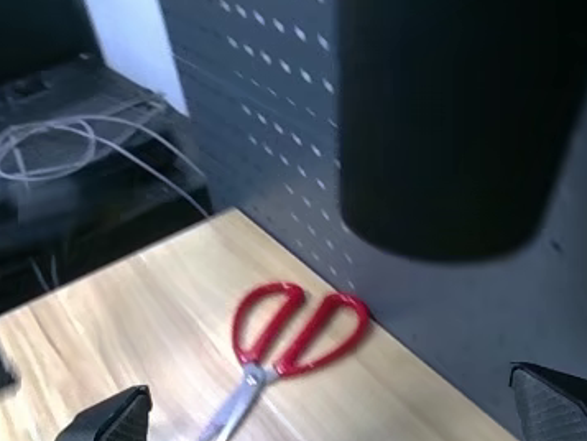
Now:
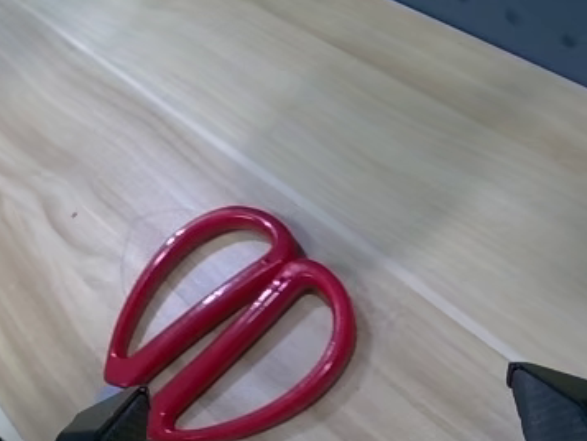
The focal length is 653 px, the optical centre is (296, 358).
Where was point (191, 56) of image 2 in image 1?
[300, 380]
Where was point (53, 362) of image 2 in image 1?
out of view
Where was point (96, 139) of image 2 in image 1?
[221, 421]
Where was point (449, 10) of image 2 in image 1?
[482, 400]
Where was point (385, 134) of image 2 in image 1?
out of view
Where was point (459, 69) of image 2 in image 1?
out of view
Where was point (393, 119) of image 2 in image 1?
out of view
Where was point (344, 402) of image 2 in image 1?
out of view
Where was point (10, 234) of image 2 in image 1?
out of view
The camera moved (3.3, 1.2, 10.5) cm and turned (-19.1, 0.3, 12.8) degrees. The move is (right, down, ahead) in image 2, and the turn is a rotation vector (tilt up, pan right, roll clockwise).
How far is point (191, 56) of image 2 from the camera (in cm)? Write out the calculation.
In image 1: (300, 380)
Lens distortion: small
Corrected for the turn = (300, 380) rotated by (19.1, -0.3, -12.8) degrees = (276, 157)
Shift in y = 157 - 56 = 101 px
Pixels from centre = 157 - 358 = -201 px
Depth = (focal length * move down - pixels from centre * move ahead) / shift = (653 * 1.2 - (-201) * 10.5) / 101 = (783.6 - (-2110.5)) / 101 = 2894.1 / 101 = 28.7 cm
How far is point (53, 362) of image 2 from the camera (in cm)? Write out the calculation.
In image 1: out of view, so can't triangulate
Depth ~ 23.6 cm
